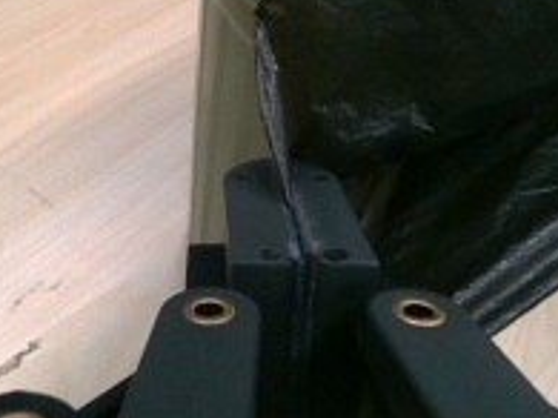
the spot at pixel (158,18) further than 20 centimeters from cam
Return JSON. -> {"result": true}
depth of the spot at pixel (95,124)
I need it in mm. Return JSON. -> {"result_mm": 375}
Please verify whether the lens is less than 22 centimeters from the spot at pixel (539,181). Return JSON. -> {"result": true}
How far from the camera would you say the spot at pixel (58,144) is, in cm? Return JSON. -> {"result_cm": 35.9}
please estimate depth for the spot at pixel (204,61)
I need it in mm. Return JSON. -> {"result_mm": 223}
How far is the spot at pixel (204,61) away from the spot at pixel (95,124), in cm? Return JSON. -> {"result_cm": 17.6}
